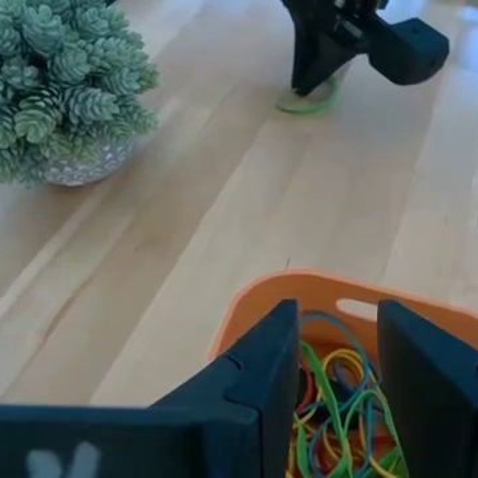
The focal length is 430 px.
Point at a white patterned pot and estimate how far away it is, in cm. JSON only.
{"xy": [71, 173], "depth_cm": 30.7}
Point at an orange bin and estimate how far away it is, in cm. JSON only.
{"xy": [321, 291], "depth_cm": 21.8}
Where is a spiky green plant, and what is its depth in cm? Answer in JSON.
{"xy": [29, 73], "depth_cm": 24.0}
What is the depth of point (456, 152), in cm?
37.6
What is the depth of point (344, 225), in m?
0.327
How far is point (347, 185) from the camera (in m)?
0.350
